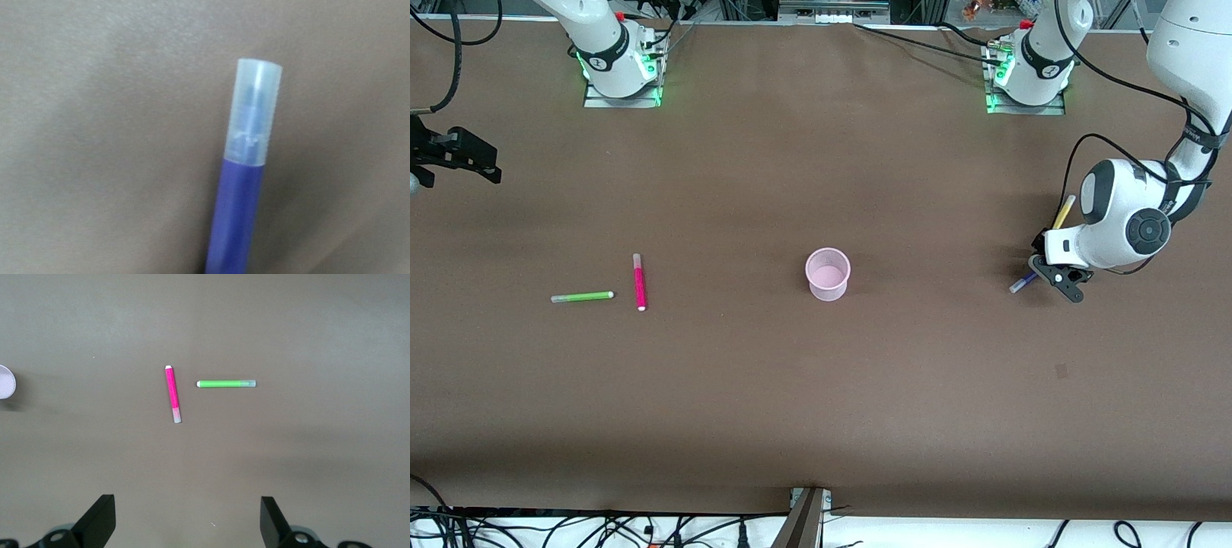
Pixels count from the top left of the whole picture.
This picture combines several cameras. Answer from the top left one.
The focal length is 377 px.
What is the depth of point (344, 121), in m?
0.144
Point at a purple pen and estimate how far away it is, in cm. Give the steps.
Pixel: (231, 262)
Edges: (212, 224), (252, 231)
Apparent span = √((252 − 212)² + (231 − 224)²) = 41 px
Physical span ≈ 1.5 cm
Depth = focal length × physical span / apparent span = 377 × 1.5 / 41 = 13.8 cm
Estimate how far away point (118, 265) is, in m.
0.144
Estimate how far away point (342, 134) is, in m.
0.146
